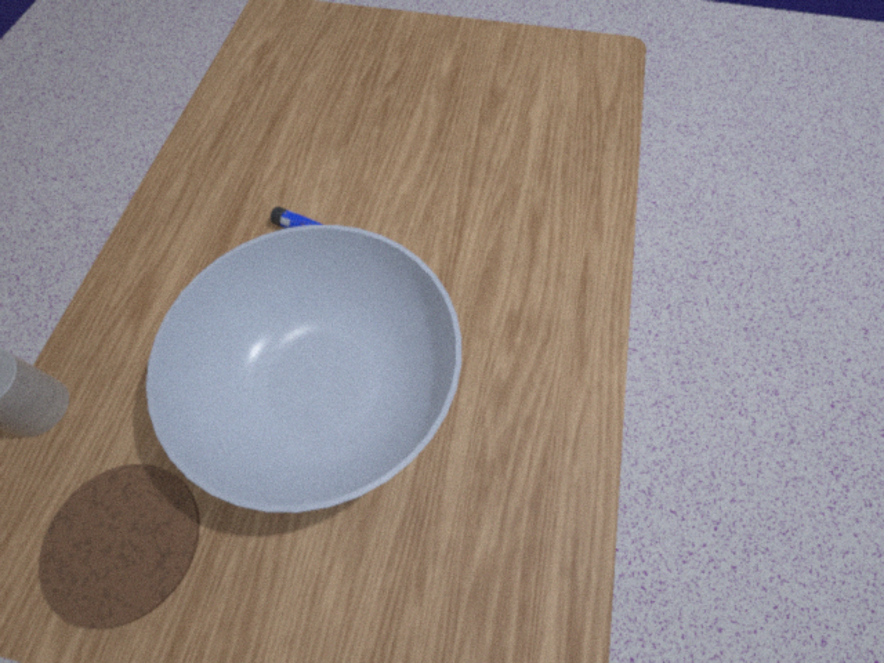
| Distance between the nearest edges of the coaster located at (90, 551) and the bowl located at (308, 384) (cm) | 3.4 |
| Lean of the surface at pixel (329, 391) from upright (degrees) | 90 |
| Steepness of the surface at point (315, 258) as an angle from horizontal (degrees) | 60 |
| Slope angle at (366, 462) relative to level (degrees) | 46 |
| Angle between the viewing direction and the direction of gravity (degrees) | 27 |
